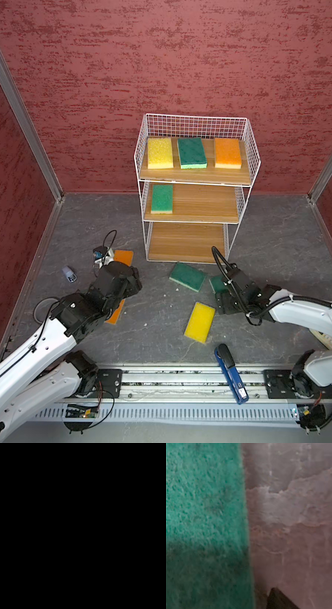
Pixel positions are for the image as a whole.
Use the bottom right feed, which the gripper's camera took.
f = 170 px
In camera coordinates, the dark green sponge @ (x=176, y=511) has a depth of 3 in.
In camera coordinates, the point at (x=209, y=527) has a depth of 3 in.
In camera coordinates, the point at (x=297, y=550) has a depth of 5 in.
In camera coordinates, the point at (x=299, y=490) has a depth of 4 in.
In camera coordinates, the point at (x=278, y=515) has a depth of 4 in.
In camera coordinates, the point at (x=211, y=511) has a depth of 3 in.
